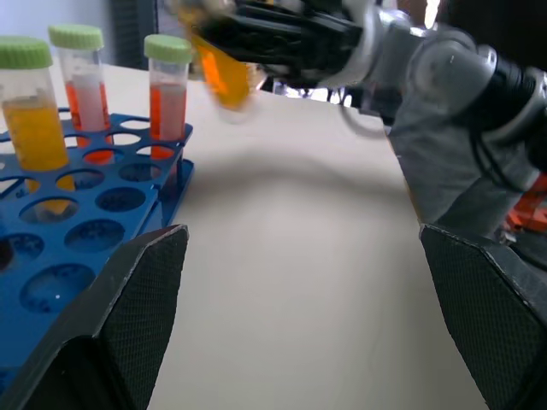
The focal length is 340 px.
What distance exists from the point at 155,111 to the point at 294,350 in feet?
0.685

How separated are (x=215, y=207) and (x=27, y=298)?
0.161 metres

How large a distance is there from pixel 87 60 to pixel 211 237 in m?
0.166

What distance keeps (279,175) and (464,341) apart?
286 mm

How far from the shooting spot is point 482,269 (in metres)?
0.072

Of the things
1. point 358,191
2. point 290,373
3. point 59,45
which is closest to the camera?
point 290,373

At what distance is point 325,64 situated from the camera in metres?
0.228

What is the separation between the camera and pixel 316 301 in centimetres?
21.8

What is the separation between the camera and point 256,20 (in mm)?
185

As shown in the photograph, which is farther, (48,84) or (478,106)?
(478,106)

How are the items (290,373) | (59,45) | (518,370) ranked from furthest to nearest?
(59,45) → (290,373) → (518,370)

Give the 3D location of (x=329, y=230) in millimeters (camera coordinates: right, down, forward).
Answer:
(46, 21, 287)

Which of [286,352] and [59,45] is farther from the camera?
[59,45]

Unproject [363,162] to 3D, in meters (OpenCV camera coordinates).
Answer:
(0.109, -0.053, 0.415)

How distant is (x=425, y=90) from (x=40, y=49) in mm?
275

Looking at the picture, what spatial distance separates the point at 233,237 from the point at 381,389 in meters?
0.143

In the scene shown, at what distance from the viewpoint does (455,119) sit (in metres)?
0.296

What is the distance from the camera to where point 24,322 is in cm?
12.9

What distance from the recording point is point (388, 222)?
1.017 feet

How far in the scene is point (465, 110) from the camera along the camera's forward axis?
282 millimetres

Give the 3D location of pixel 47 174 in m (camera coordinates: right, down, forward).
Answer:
(-0.151, -0.020, 0.221)

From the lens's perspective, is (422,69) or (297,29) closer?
(297,29)

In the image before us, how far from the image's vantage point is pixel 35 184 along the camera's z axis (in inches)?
8.41
